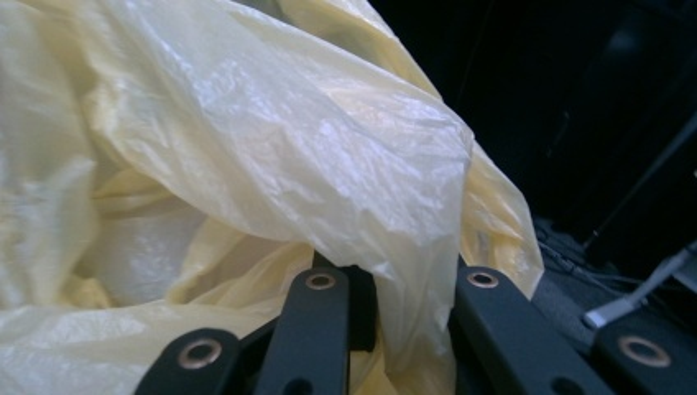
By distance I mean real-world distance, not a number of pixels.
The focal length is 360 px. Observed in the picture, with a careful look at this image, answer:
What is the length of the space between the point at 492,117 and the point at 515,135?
0.123m

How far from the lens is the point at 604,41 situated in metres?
1.266

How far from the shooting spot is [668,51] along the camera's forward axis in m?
1.329

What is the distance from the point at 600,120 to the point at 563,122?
0.223 metres

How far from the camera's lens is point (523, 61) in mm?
1370

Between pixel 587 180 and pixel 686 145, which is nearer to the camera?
pixel 686 145

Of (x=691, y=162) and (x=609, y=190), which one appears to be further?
(x=609, y=190)

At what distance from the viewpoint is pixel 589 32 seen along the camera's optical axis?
1.266 m

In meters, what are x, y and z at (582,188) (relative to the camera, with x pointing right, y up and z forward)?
(1.222, 0.046, 1.848)

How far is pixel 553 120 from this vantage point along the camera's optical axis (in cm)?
143.0

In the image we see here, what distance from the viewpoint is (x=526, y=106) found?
143.2cm

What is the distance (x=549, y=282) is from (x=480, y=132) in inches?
30.59

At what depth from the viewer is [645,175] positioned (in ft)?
5.273

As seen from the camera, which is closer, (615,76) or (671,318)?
(615,76)

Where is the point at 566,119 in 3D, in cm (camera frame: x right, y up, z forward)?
(87.1, 31.1, 141.7)

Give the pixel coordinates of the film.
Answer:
(288, 165)

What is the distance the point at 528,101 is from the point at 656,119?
61.9 cm

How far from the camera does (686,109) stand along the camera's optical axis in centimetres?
144.4
